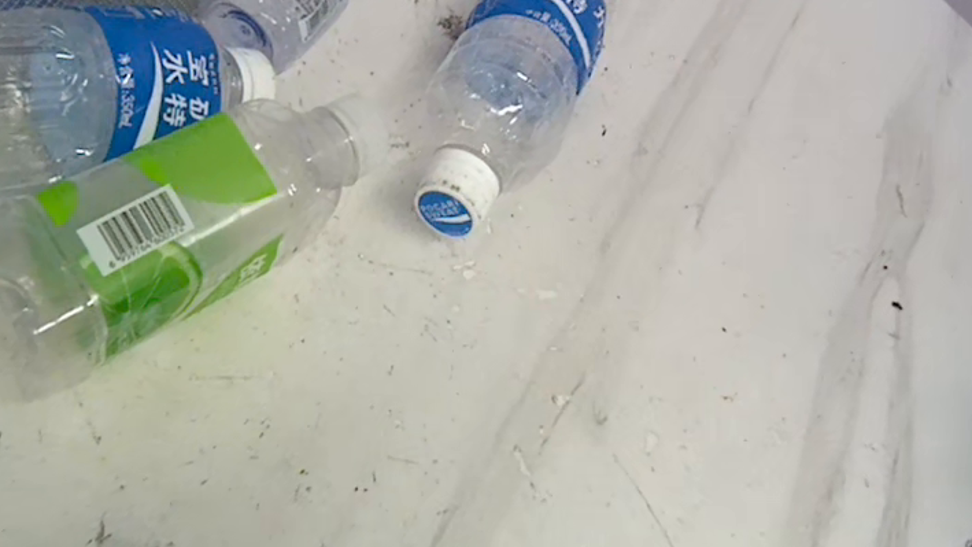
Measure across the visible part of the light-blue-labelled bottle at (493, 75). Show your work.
Real size ≈ 5.9 cm
Opposite edges: (451, 51), (569, 119)
Apparent size = sqrt((569 - 451)^2 + (119 - 51)^2) = 136 px
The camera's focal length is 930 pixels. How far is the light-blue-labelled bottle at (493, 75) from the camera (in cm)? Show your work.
Distance = focal length * real size / apparent size = 930 * 5.9 / 136 = 40.3 cm
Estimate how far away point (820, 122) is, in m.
0.53
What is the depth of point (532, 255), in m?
0.42
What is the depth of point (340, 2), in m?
0.44
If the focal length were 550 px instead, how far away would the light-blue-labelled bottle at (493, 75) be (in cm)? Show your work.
Distance = focal length * real size / apparent size = 550 * 5.9 / 136 = 23.9 cm
